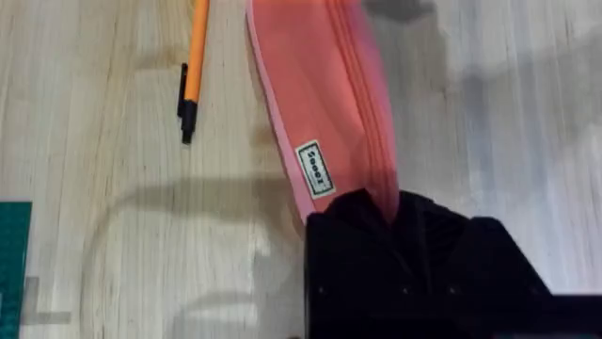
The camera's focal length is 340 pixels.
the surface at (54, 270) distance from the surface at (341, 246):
8.7 inches
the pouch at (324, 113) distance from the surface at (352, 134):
0.9 inches
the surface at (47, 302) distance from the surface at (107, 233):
2.4 inches
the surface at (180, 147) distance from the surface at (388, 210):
6.7 inches
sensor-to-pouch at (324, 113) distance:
8.0 inches
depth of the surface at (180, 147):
10.4 inches
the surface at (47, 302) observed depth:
9.4 inches
